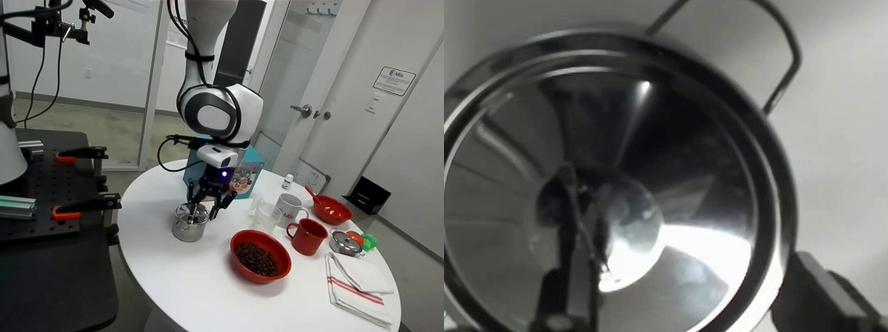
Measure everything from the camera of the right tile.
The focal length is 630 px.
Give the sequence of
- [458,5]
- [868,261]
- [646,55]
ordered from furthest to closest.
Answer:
[868,261]
[458,5]
[646,55]

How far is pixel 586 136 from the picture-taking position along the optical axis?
0.15 meters

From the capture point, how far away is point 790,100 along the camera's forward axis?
224 millimetres

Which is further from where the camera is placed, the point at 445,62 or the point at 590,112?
the point at 445,62

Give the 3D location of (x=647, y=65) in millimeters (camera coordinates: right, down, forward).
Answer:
(-4, -22, 144)

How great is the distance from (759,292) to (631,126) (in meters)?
0.05

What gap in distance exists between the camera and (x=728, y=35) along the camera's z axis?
21.6 centimetres

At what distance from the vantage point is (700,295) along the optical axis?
0.16 m

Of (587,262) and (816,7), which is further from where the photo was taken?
(816,7)

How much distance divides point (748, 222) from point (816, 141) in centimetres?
8.2

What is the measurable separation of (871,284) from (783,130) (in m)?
0.07

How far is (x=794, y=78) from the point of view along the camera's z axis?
0.728 feet

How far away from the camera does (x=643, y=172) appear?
15.2cm

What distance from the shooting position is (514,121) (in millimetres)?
148

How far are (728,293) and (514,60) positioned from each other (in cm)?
7.8

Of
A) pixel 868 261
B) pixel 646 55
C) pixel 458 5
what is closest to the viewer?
pixel 646 55

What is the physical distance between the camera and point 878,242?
0.802 ft

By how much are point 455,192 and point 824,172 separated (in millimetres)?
134

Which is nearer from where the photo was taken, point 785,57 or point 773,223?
point 773,223

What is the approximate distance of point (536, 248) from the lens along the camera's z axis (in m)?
0.16

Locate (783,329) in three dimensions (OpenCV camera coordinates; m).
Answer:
(0.030, 0.043, 0.167)

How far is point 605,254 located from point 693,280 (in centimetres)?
2.4

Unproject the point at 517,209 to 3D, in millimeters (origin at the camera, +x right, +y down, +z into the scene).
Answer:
(-37, 11, 154)
